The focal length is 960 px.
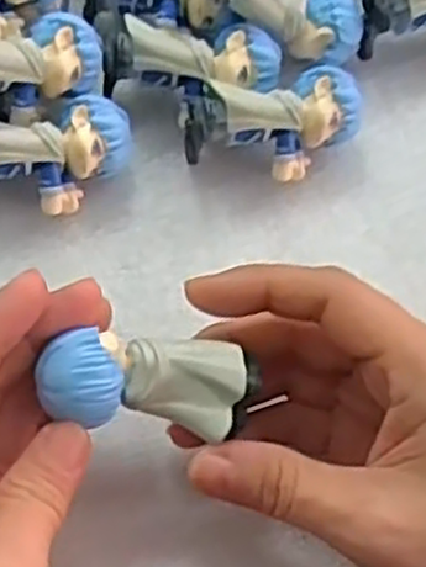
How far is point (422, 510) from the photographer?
0.246m

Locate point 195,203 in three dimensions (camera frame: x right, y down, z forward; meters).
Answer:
(-0.006, -0.028, 0.350)

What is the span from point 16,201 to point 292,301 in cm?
12.4

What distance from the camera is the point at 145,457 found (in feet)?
0.992

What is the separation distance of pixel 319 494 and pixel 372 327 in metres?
0.047

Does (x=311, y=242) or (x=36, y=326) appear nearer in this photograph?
(x=36, y=326)

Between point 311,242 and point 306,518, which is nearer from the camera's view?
point 306,518

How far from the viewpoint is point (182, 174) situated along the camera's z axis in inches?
13.95

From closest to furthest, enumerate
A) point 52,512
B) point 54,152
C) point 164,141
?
1. point 52,512
2. point 54,152
3. point 164,141

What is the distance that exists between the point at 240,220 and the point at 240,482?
116 millimetres

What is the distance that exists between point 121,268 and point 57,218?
0.030 metres

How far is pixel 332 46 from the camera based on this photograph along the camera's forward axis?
1.195 ft

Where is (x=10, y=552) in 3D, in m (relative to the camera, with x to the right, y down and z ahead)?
(-0.049, 0.066, 0.225)

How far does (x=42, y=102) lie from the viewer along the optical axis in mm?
339

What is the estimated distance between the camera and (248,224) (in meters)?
0.348

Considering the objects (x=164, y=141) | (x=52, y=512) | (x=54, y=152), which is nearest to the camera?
(x=52, y=512)

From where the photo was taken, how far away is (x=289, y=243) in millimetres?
345

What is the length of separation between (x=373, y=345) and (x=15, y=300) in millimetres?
96

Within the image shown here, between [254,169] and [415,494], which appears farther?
[254,169]

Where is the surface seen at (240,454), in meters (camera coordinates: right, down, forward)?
(0.008, 0.048, 0.266)

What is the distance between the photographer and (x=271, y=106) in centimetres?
33.7

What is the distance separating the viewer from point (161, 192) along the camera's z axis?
35.0cm

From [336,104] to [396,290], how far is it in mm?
68
